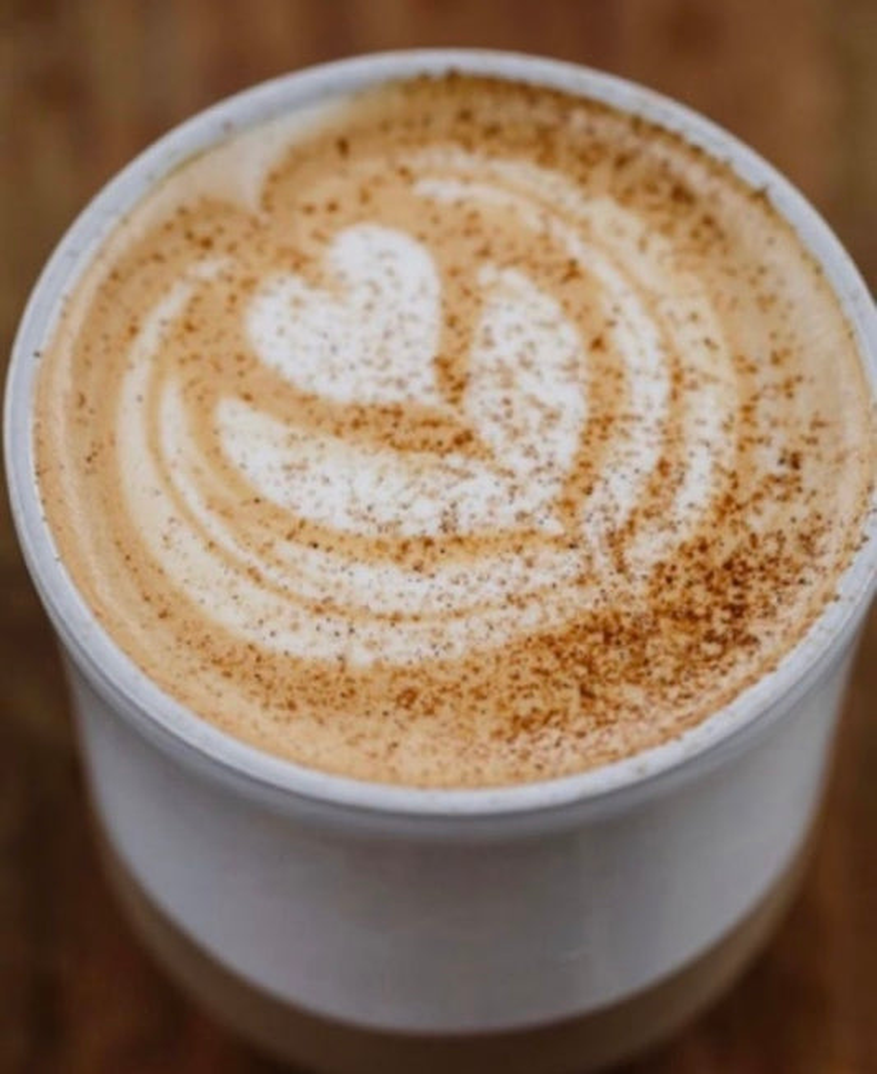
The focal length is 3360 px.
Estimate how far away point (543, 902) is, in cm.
31.8
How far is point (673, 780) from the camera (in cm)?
30.6
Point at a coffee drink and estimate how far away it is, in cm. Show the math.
Location: (456, 431)
Endpoints: (35, 431), (871, 438)
Span in the image = √((871 − 35)² + (438 − 431)²) = 836 px
Real span ≈ 8.2 cm
Depth = focal length × real span / span in the image = 3360 × 8.2 / 836 = 33.0 cm
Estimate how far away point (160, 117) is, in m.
0.431
